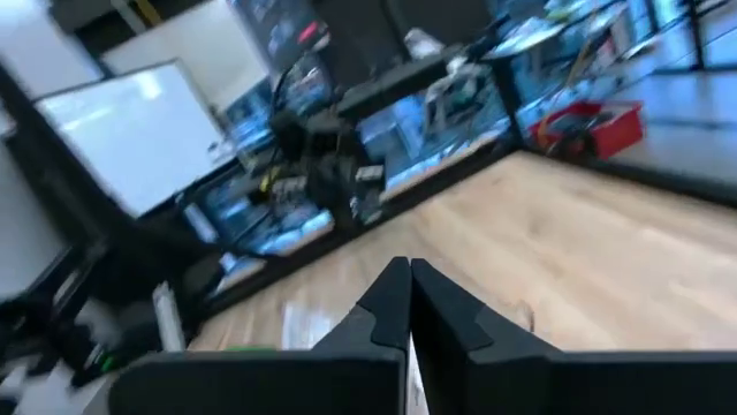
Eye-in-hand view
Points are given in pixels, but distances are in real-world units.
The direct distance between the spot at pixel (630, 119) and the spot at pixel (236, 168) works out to 275.6 cm.
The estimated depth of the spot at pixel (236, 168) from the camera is 294.4 cm.
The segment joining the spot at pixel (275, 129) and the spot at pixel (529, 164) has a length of 44.5 cm.
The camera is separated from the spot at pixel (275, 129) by 57.3 cm.
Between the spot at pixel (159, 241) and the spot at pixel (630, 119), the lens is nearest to the spot at pixel (159, 241).
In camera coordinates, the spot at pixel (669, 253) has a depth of 35.3 cm.
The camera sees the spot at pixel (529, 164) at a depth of 67.2 cm.
